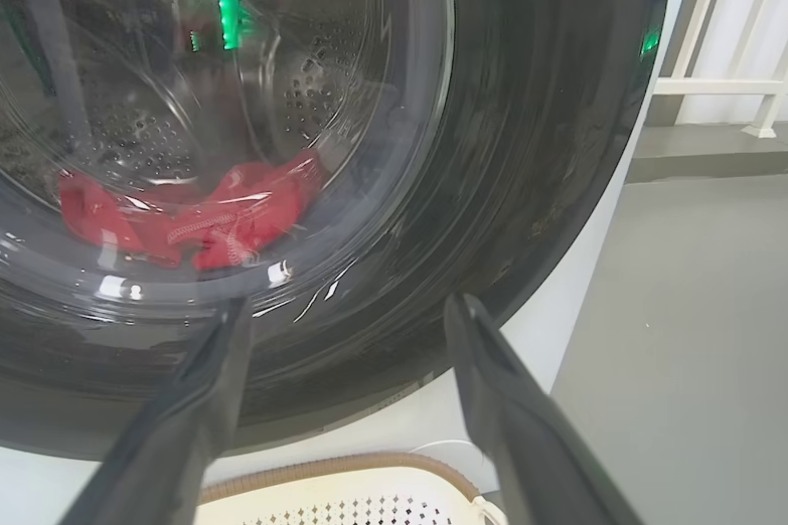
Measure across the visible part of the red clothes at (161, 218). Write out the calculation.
True size ≈ 16.9 cm
Edges: (70, 227), (307, 205)
Apparent size = √((307 - 70)² + (227 - 205)²) = 238 px
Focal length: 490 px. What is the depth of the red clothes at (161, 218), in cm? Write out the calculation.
Depth = focal length · true size / apparent size = 490 · 16.9 / 238 = 34.8 cm
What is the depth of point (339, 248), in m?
0.341
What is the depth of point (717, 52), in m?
1.412
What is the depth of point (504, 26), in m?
0.241
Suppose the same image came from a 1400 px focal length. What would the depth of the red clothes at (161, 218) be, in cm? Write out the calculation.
Depth = focal length · true size / apparent size = 1400 · 16.9 / 238 = 99.4 cm
